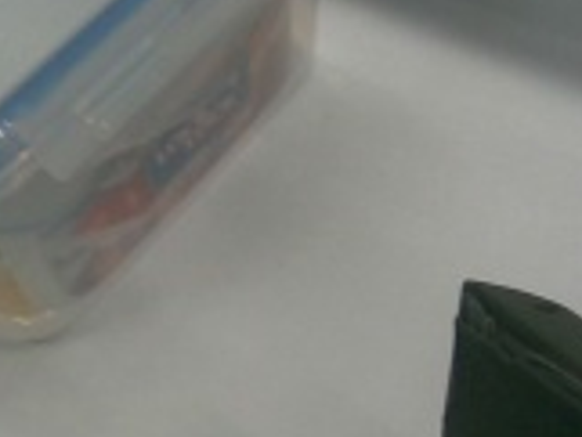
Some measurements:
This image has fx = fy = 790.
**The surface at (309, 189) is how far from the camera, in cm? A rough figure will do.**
approx. 19cm

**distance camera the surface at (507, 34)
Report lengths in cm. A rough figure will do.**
approx. 22cm

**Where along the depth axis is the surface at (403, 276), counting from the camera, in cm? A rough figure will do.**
approx. 18cm

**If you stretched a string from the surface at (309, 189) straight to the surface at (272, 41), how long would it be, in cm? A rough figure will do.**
approx. 4cm

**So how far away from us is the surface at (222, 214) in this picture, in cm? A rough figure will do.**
approx. 19cm

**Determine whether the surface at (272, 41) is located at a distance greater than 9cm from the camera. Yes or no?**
yes

